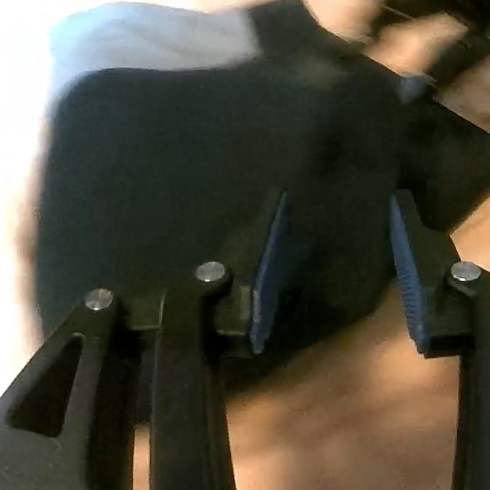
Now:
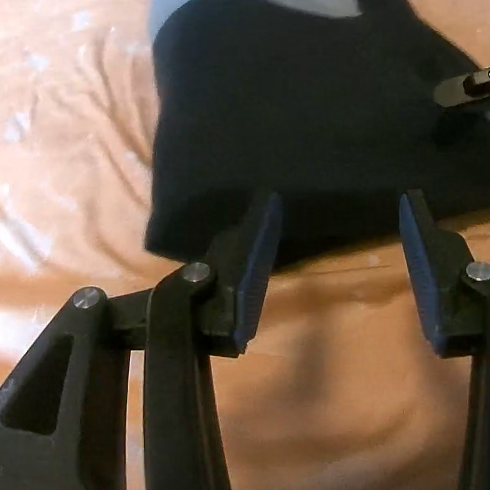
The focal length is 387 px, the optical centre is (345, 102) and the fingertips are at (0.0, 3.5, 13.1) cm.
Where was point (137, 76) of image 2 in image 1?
[32, 182]
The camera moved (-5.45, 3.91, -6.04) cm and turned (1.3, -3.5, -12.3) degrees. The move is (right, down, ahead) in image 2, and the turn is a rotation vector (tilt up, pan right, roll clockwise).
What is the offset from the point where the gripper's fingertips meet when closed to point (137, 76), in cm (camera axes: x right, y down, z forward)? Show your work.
Same point in image 1: (32, 182)
Lens distortion: too large to triangulate
Depth by eye ≈ 29.5 cm
Right of the camera ≈ -17.7 cm
Down from the camera ≈ -2.2 cm
From the fingertips = (right, down, depth) - fingertips = (-17.7, -2.2, 29.5) - (0.0, 3.5, 13.1) = (-17.7, -5.7, 16.4) cm
Would closing now pinch that exact spot? no
